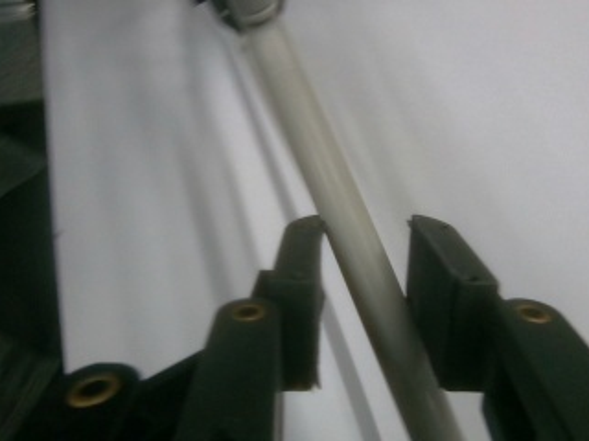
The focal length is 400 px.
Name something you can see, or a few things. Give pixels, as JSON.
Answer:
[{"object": "bar", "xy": [345, 221]}]

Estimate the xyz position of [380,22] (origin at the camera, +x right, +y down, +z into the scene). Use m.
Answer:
(0.066, -0.153, 0.303)

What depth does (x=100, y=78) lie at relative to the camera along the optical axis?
0.28 meters

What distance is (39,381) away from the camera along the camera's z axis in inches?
10.85

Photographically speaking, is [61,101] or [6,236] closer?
[61,101]

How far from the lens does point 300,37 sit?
29.6 centimetres

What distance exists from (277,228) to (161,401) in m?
0.17

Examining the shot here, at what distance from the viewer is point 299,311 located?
0.08 metres

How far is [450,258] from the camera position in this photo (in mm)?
80

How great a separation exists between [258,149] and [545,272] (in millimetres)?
189

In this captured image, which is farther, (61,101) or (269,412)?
(61,101)

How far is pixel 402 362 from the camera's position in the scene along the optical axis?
0.09 m

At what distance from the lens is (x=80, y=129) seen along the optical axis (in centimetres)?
26.1

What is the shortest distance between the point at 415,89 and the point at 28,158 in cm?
30.8

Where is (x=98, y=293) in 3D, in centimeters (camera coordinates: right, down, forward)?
(-10.2, 3.8, 21.9)

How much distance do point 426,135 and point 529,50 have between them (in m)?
0.12

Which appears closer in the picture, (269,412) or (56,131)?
(269,412)

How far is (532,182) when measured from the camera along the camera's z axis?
9.77 inches
